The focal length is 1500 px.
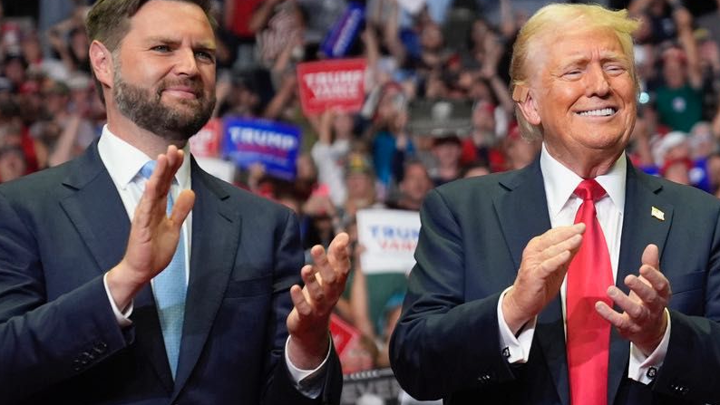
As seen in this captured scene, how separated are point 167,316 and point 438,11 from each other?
390 inches

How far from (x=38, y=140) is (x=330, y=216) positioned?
2.53m

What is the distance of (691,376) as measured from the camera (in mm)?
2515

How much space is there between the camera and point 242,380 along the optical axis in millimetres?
2722

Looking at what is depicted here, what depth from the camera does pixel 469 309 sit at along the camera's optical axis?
2.53 metres

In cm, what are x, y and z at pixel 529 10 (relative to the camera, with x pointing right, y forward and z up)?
(162, 1439, 184)

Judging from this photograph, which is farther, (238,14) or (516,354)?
(238,14)

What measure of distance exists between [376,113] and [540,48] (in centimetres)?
696

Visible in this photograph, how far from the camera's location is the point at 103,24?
286cm

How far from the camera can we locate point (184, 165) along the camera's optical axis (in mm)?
2859

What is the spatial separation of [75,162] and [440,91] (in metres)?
7.21

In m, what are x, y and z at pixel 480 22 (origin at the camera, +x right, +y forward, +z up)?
(0.90, 11.19, 1.35)

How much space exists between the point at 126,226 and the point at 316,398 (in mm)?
463

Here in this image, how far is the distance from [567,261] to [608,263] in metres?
0.31

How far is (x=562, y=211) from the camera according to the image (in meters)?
2.75

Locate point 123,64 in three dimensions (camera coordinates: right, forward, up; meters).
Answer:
(-0.44, 2.80, 0.26)

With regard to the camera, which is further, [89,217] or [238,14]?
[238,14]

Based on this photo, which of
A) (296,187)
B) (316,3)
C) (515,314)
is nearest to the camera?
(515,314)

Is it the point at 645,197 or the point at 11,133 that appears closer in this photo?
the point at 645,197

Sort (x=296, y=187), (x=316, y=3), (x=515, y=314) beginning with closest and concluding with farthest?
(x=515, y=314), (x=296, y=187), (x=316, y=3)

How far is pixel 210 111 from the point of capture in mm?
2798

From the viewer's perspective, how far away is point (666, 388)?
253cm

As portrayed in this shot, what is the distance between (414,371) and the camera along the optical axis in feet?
8.58
